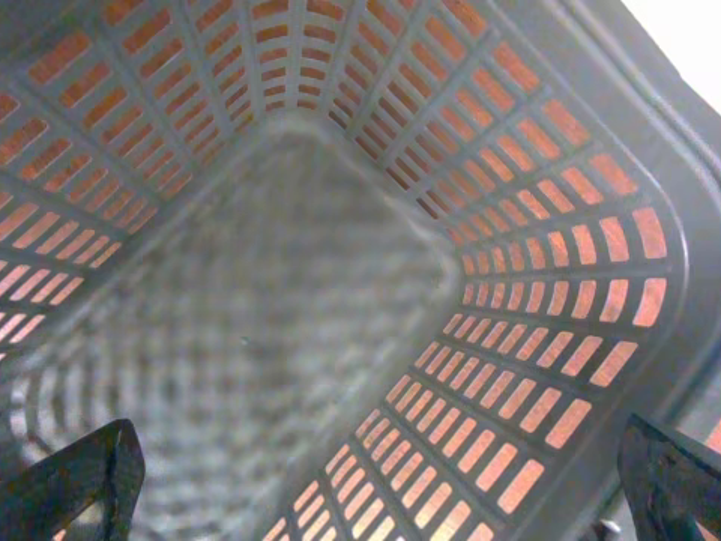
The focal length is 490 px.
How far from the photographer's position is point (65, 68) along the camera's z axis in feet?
0.662

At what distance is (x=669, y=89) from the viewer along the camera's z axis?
0.183 m

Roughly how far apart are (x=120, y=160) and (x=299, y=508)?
27.6 cm

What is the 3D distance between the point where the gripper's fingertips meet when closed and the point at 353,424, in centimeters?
32.2

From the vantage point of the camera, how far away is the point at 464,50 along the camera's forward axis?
239 millimetres

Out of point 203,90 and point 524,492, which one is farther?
point 203,90

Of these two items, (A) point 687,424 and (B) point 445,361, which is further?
(B) point 445,361

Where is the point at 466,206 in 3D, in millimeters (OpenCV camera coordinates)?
(78, -47, 357)

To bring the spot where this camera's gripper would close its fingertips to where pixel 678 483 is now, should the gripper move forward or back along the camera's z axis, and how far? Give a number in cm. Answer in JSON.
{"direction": "back", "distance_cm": 2.1}

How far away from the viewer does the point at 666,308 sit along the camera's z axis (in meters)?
0.218

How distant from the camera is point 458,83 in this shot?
259 millimetres

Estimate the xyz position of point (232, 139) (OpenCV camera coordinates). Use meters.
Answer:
(-0.099, -0.102, 0.385)

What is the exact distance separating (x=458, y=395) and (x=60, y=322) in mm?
296

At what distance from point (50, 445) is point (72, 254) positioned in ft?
0.514

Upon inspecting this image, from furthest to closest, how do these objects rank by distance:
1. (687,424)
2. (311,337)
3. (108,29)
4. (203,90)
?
(311,337), (203,90), (108,29), (687,424)

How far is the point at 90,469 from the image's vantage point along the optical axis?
81mm

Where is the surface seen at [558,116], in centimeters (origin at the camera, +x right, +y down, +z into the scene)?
(9.3, -7.3, 22.5)

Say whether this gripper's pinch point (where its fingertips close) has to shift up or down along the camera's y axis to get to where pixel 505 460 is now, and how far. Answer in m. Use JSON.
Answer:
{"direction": "down", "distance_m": 0.060}

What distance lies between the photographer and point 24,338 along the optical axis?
35.6cm

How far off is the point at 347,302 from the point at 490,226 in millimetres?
137

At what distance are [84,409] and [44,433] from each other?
0.106 ft

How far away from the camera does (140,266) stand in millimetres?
388

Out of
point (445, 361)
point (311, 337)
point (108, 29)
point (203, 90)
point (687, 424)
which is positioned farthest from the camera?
point (311, 337)

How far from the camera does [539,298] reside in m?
0.312

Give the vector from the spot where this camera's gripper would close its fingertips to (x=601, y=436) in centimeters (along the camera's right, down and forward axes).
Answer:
(9.8, 3.6, 10.5)

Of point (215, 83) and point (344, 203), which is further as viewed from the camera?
point (344, 203)

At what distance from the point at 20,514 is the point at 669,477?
97 mm
